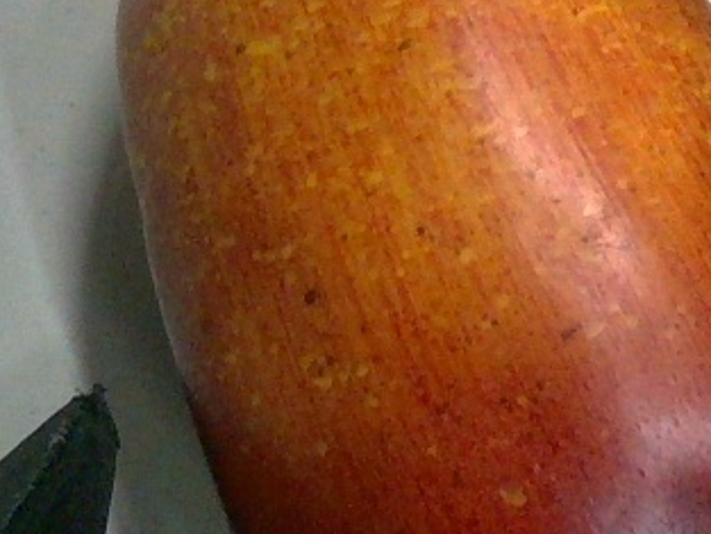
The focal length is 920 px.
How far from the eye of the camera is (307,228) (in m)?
0.066

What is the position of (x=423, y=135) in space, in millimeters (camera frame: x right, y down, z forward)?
(5, -9, 63)

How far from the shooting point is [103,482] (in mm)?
98

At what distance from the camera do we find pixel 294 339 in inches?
2.64

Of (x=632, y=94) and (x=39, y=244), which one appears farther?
(x=39, y=244)

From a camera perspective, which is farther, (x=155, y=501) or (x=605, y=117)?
(x=155, y=501)

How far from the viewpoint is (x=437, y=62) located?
0.210 feet

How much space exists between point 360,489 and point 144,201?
0.031 metres

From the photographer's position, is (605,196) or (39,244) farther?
(39,244)

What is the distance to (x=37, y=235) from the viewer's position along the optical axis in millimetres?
121

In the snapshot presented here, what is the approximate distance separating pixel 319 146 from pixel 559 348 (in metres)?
0.022

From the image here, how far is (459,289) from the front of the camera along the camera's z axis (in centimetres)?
6.2

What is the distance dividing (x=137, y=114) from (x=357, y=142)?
0.023m

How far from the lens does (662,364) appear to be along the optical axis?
62 mm

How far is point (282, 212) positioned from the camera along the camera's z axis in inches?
2.65

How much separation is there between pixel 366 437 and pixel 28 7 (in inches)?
3.52

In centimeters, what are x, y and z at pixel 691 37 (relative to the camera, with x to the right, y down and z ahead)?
(2.7, -1.8, 7.0)

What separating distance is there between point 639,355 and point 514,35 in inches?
0.96

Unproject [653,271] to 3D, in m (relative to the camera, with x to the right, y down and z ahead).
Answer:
(0.021, 0.000, 0.063)

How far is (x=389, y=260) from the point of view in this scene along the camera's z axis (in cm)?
6.4
